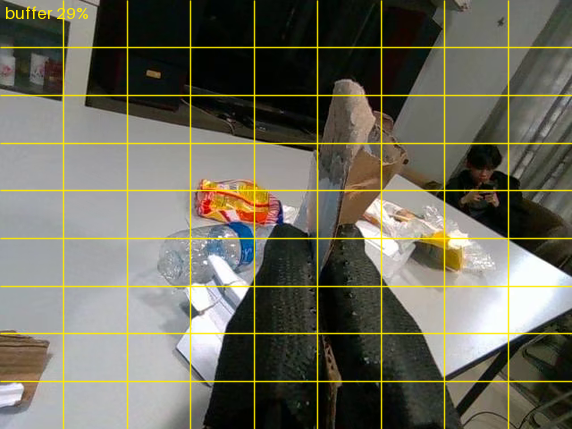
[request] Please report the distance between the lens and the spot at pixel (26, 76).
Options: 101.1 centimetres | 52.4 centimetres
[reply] 101.1 centimetres
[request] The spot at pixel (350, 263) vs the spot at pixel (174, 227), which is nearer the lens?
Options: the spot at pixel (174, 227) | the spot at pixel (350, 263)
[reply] the spot at pixel (350, 263)
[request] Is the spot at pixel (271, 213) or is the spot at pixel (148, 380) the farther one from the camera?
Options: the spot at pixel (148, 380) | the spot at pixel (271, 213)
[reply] the spot at pixel (271, 213)
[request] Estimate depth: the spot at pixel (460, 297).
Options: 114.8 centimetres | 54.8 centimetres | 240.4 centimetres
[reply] 54.8 centimetres
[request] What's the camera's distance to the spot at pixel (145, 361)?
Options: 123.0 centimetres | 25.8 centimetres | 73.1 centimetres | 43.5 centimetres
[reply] 25.8 centimetres
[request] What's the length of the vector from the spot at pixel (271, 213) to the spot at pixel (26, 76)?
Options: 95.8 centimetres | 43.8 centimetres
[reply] 95.8 centimetres
